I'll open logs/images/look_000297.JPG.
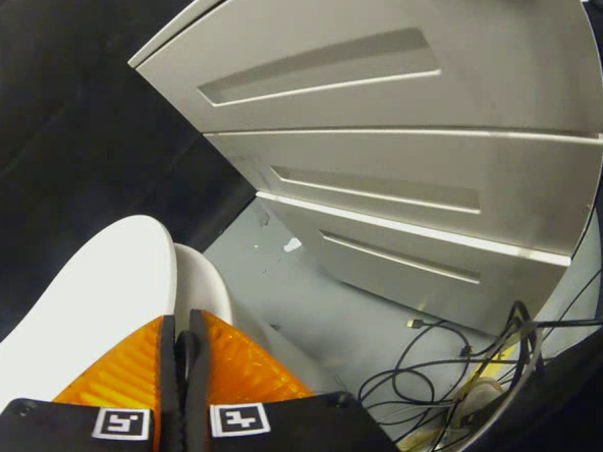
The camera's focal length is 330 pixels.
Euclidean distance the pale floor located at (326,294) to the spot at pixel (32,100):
31.8 inches
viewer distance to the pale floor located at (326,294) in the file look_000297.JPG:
21.6 inches
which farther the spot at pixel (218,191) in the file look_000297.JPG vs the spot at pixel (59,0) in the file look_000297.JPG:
The spot at pixel (218,191) in the file look_000297.JPG
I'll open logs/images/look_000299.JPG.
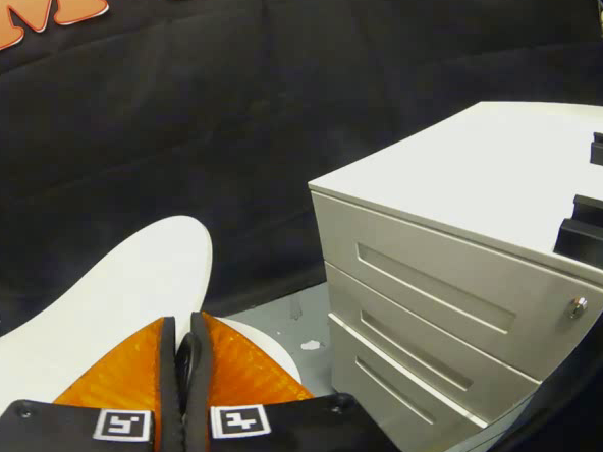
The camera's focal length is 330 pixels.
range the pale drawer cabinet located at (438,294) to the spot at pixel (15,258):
48.4 inches
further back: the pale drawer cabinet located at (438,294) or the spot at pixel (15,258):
The spot at pixel (15,258)
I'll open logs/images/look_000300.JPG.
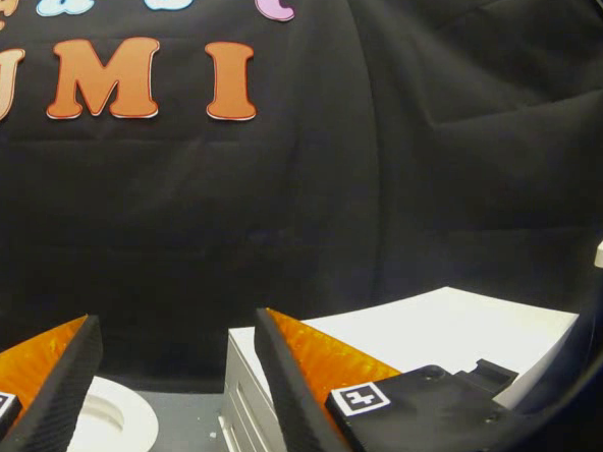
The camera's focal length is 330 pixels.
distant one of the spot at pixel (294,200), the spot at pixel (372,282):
The spot at pixel (372,282)
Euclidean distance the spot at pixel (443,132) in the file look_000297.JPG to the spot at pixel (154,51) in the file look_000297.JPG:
9.3 inches
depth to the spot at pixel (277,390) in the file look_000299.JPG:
3.7 inches
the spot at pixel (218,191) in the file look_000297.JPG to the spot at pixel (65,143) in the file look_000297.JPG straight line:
18.9 inches
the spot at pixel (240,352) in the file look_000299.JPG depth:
4.6 inches
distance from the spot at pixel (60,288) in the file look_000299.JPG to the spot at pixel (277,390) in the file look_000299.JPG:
47.8 inches
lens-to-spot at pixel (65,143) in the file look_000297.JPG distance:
24.3 inches
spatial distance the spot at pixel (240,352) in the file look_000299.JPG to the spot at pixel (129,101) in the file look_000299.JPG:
35.8 inches
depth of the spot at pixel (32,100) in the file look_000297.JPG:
20.4 inches
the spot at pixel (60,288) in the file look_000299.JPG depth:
37.1 inches
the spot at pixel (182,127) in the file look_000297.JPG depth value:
32.6 inches
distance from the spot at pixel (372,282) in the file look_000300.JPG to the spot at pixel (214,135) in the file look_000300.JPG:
34.8 inches
